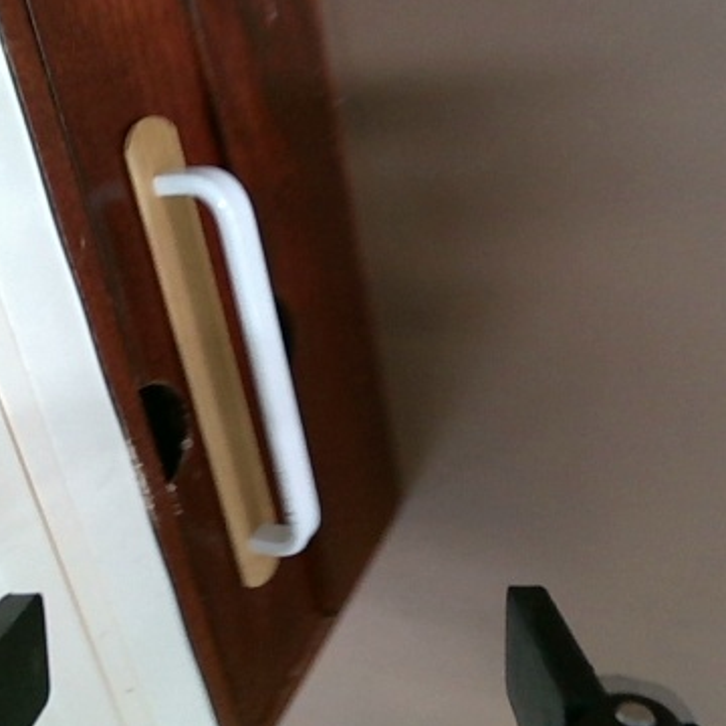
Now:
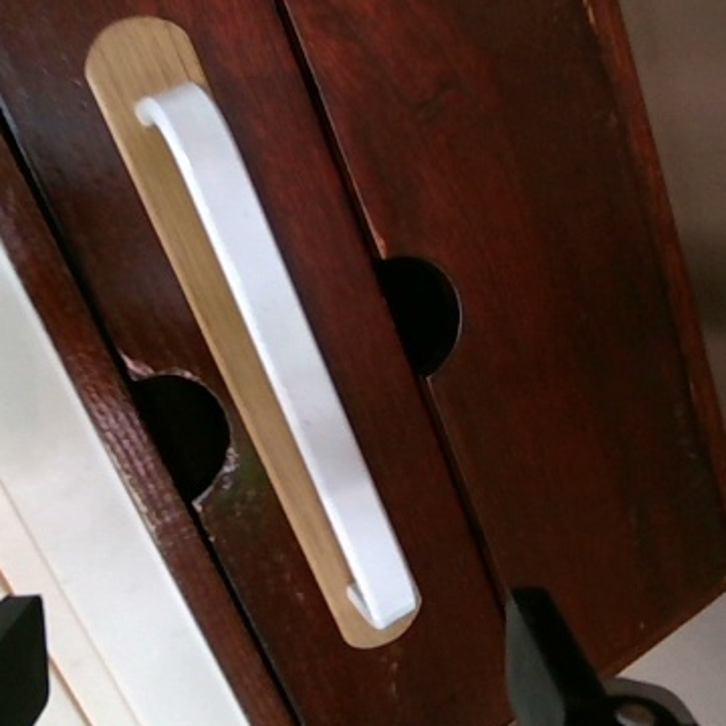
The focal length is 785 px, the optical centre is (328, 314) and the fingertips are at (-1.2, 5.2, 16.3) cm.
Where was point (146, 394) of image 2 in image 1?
[146, 398]
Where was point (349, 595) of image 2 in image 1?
[255, 544]
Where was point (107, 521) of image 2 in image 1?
[124, 502]
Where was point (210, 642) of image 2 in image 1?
[178, 597]
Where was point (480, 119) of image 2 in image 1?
[299, 209]
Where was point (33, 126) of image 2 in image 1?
[93, 187]
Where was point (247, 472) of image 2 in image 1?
[196, 459]
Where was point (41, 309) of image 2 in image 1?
[95, 330]
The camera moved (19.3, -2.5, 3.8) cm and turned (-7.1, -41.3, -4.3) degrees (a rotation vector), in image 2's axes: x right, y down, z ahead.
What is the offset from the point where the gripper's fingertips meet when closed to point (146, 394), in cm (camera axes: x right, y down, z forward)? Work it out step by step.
In image 1: (146, 398)
Lens distortion: small
With the camera's turn undone = (146, 398) rotated by (7.1, 41.3, 4.3) degrees = (747, 308)
Disparity in x = 747 - 146 = 601 px
Pixels from centre = 747 - 328 = 419 px
Depth = (focal length × move right - pixels from centre × move ahead) / disparity = (785 × 19.3 - 419 × 3.8) / 601 = (15150.5 - 1592.2) / 601 = 13558.3 / 601 = 22.6 cm
Right of the camera = (x - centre x) × depth / focal length = (146 - 328) × 22.6 / 785 = -5.2 cm
Down from the camera = (y - centre y) × depth / focal length = (394 - 314) × 22.6 / 785 = 2.3 cm
From the fingertips = (right, down, depth) - fingertips = (-5.2, 2.3, 22.6) - (-1.2, 5.2, 16.3) = (-4.0, -2.9, 6.3) cm
If I closed now, would that point be between the fingertips? no
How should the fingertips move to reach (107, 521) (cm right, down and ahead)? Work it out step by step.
In image 1: (124, 502)
Lens distortion: small
With the camera's turn undone = (124, 502) rotated by (7.1, 41.3, 4.3) degrees = (710, 414)
Disparity in x = 710 - 107 = 603 px
Pixels from centre = 710 - 328 = 382 px
Depth = (focal length × move right - pixels from centre × move ahead) / disparity = (785 × 19.3 - 382 × 3.8) / 603 = (15150.5 - 1451.6) / 603 = 13698.9 / 603 = 22.7 cm
Right of the camera = (x - centre x) × depth / focal length = (107 - 328) × 22.7 / 785 = -6.4 cm
Down from the camera = (y - centre y) × depth / focal length = (521 - 314) × 22.7 / 785 = 6.0 cm
From the fingertips = (right, down, depth) - fingertips = (-6.4, 6.0, 22.7) - (-1.2, 5.2, 16.3) = (-5.2, 0.8, 6.4) cm
If I closed now, would that point be between the fingertips? no
